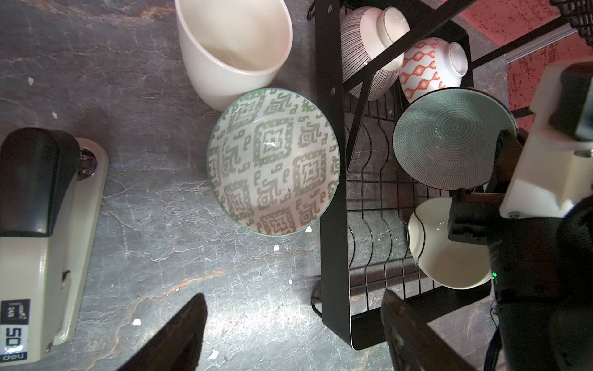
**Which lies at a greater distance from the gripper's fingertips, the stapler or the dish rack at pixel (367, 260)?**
The dish rack

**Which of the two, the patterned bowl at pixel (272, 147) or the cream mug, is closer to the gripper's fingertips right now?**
The patterned bowl

